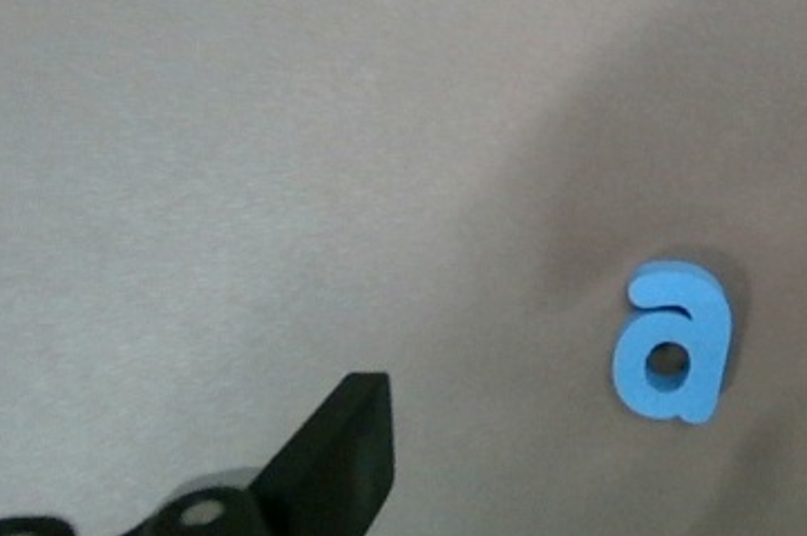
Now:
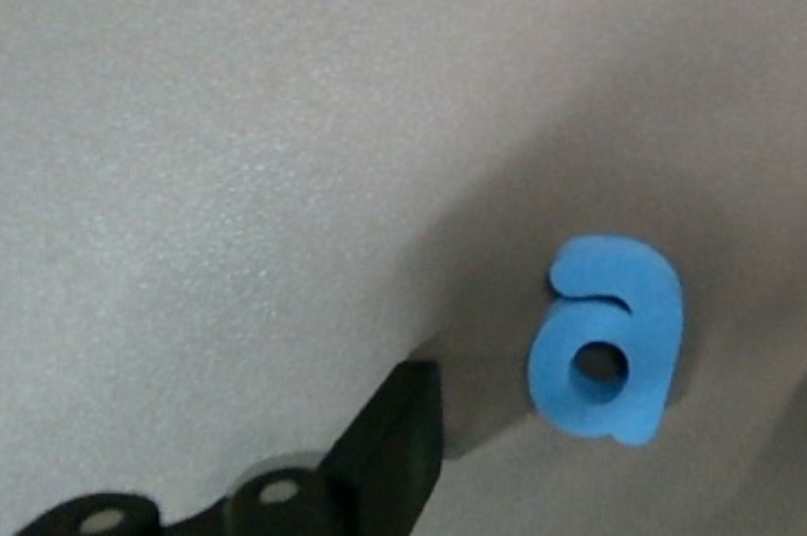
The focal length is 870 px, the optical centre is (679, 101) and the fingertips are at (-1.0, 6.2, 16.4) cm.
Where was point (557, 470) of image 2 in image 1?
[634, 446]
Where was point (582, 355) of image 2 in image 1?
[654, 354]
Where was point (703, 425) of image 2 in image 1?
[750, 406]
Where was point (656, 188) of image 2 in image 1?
[704, 214]
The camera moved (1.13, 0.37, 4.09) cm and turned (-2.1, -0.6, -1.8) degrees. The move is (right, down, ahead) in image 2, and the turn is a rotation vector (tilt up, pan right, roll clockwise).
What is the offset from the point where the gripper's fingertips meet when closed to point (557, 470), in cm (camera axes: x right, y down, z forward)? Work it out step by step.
Match in image 1: (634, 446)
Lens distortion: small
Without the rotation = (634, 446) rotated by (2.1, 0.6, 1.8) degrees = (634, 408)
Shift in x = 634 − 557 = 77 px
Pixels from centre = 634 − 679 = -45 px
Depth = (focal length × move right − pixels from centre × move ahead) / shift = (870 × 1.13 − (-45) × 4.09) / 77 = (983.1 − (-184.05)) / 77 = 1167.15 / 77 = 15.2 cm
Right of the camera = (x − centre x) × depth / focal length = (557 − 679) × 15.2 / 870 = -2.1 cm
Down from the camera = (y − centre y) × depth / focal length = (470 − 101) × 15.2 / 870 = 6.4 cm
Offset = (right, down, depth) − fingertips = (-2.1, 6.4, 15.2) − (-1.0, 6.2, 16.4) = (-1.1, 0.2, -1.2) cm
Between the fingers? yes
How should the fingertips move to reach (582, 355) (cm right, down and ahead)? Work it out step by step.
Match in image 1: (654, 354)
Lens distortion: small
Without the rotation = (654, 354) rotated by (2.1, 0.6, 1.8) degrees = (656, 319)
Shift in x = 656 − 582 = 74 px
Pixels from centre = 656 − 679 = -23 px
Depth = (focal length × move right − pixels from centre × move ahead) / shift = (870 × 1.13 − (-23) × 4.09) / 74 = (983.1 − (-94.07)) / 74 = 1077.17 / 74 = 14.6 cm
Right of the camera = (x − centre x) × depth / focal length = (582 − 679) × 14.6 / 870 = -1.6 cm
Down from the camera = (y − centre y) × depth / focal length = (355 − 101) × 14.6 / 870 = 4.3 cm
Offset = (right, down, depth) − fingertips = (-1.6, 4.3, 14.6) − (-1.0, 6.2, 16.4) = (-0.6, -1.9, -1.8) cm
Between the fingers? no
